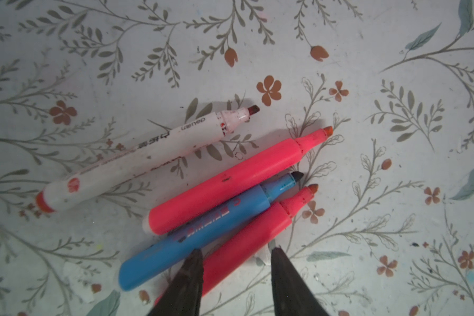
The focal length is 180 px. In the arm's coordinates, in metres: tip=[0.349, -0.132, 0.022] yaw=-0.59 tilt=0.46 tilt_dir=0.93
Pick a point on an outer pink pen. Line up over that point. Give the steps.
Outer pink pen: at (255, 236)
Where the gripper would land: (237, 250)
Gap right in the image ~ 0.011 m
Gap up in the image ~ 0.007 m
Image right, in the arm's axes = (cos(yaw), sin(yaw)) = (cos(-0.59), sin(-0.59)) = (0.831, -0.556)
Image up, in the arm's axes = (-sin(yaw), cos(yaw)) = (0.556, 0.831)
Move = gap right * image right + gap up * image up = 0.011 * (0.831, -0.556) + 0.007 * (0.556, 0.831) = (0.013, 0.000) m
Target = tip + move = (0.349, -0.132) + (0.013, 0.000) = (0.362, -0.132) m
Length of the move = sqrt(0.013**2 + 0.000**2) = 0.013 m
Lined up before the move (within 0.02 m)? 0.013 < 0.02, so yes
